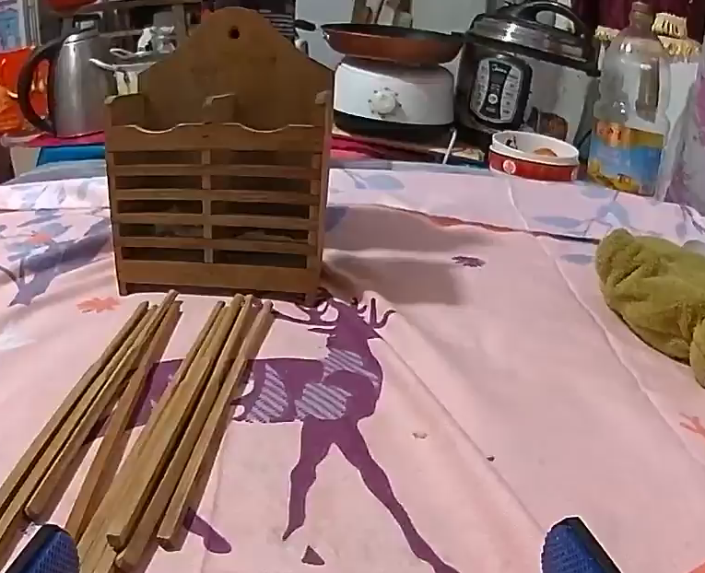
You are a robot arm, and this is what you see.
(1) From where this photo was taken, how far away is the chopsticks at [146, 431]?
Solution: 23.5 cm
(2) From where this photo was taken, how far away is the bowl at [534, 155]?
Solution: 66.2 cm
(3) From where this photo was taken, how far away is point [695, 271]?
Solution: 34.0 cm
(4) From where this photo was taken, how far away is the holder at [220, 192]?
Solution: 35.1 cm
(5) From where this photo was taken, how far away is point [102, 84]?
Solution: 99.7 cm
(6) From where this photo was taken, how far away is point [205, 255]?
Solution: 36.6 cm
